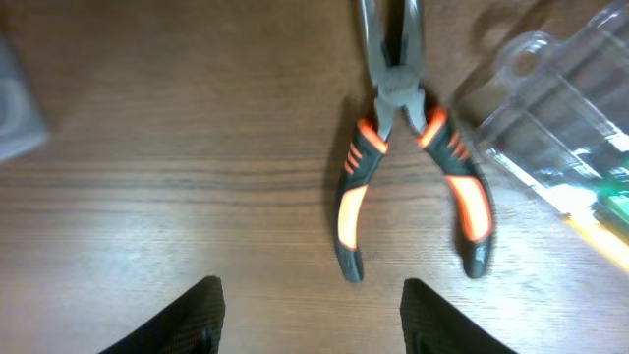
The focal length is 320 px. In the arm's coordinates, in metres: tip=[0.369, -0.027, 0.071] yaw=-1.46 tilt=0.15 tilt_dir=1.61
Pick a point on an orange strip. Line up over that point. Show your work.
Orange strip: at (355, 195)
Going straight down, the gripper lands at: (334, 185)
Gap right in the picture ≈ 0.010 m
Gap up in the picture ≈ -0.002 m
Picture right, in the arm's axes = (cos(yaw), sin(yaw)) = (cos(-1.46), sin(-1.46)) = (0.111, -0.994)
Picture up, in the arm's axes = (-sin(yaw), cos(yaw)) = (0.994, 0.111)
Move = gap right × picture right + gap up × picture up = 0.010 × (0.111, -0.994) + (-0.002) × (0.994, 0.111) = (-0.001, -0.010) m
New position = tip + move = (0.369, -0.027) + (-0.001, -0.010) = (0.368, -0.037) m
Length of the move = √((-0.001)² + (-0.010)²) = 0.010 m
Already lined up (within 0.02 m)? 0.010 < 0.02, so yes
